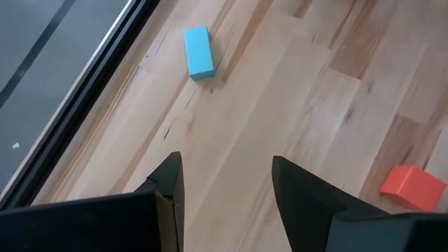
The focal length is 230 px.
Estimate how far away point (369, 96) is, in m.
0.237
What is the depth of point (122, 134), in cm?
26.9
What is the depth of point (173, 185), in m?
0.069
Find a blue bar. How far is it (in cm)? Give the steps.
Pixel: (198, 52)
Endpoints: (195, 28), (202, 79)
Apparent span = sqrt((202 - 195)^2 + (79 - 28)^2) = 51 px
Physical span: about 6.3 cm
Depth = focal length * physical span / apparent span = 230 * 6.3 / 51 = 28.4 cm
